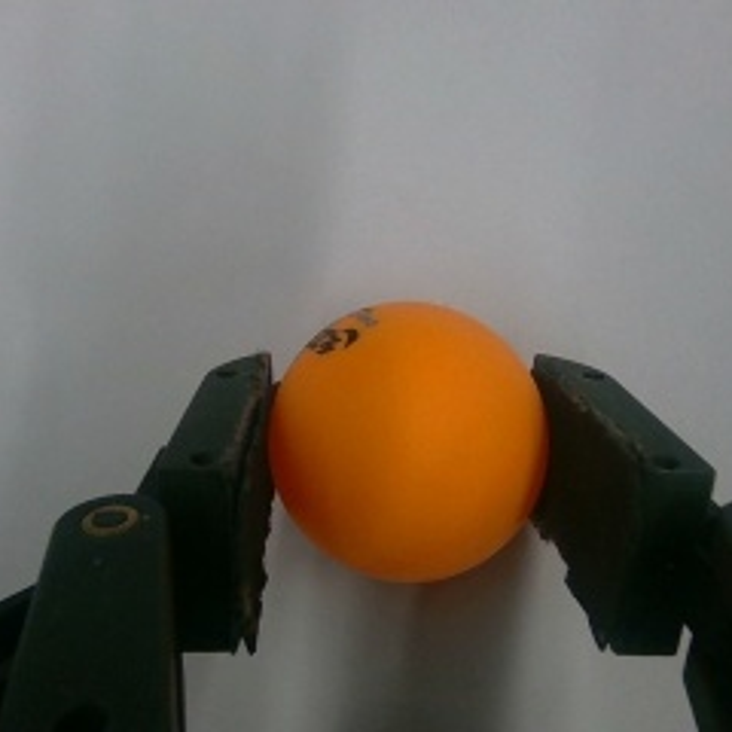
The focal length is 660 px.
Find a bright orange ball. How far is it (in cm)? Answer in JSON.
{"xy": [410, 419], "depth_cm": 7.2}
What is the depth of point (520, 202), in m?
0.126
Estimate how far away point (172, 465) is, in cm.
6.9
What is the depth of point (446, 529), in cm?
7.3
